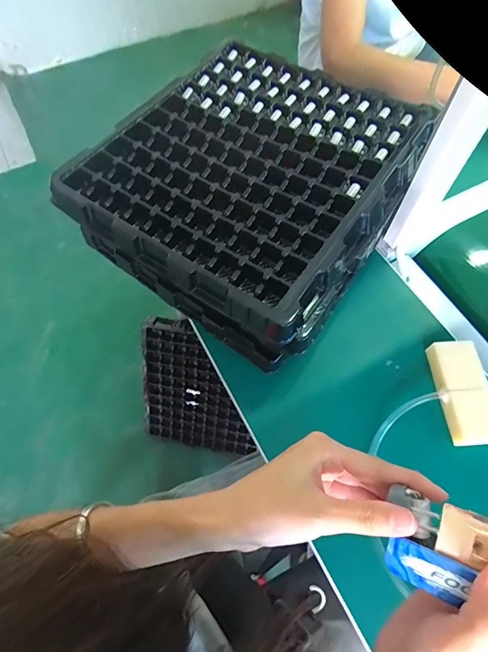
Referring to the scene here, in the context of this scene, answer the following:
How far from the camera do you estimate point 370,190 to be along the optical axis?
0.45m

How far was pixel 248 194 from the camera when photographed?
19.06 inches

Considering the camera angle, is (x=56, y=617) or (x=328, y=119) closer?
(x=56, y=617)

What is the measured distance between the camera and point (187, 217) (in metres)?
0.46

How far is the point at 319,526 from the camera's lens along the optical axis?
219mm

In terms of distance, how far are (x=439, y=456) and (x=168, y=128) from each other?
1.802 feet

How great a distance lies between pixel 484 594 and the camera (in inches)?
7.31

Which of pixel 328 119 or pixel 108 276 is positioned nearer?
pixel 328 119

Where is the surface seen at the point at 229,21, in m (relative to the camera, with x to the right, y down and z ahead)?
(-0.085, -1.778, 2.192)

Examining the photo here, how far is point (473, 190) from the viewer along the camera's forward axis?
2.004 ft

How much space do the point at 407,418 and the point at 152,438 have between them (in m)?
0.85

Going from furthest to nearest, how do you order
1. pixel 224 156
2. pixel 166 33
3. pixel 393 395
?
pixel 166 33, pixel 224 156, pixel 393 395

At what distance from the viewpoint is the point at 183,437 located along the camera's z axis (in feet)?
3.63

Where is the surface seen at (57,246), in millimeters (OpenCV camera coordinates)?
(-733, -313, 1469)

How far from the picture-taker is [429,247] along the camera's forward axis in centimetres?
60.8

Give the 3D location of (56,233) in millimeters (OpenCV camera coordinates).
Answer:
(-733, -361, 1462)

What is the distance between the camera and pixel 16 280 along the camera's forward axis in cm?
141.0

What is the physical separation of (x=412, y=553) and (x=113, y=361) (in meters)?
1.14

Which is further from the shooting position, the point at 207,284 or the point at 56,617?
the point at 207,284

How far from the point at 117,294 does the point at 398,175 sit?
119.3 centimetres

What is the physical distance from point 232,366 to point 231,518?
26.7 cm

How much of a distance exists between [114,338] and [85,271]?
0.29 meters

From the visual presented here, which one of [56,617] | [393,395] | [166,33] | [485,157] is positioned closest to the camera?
[56,617]
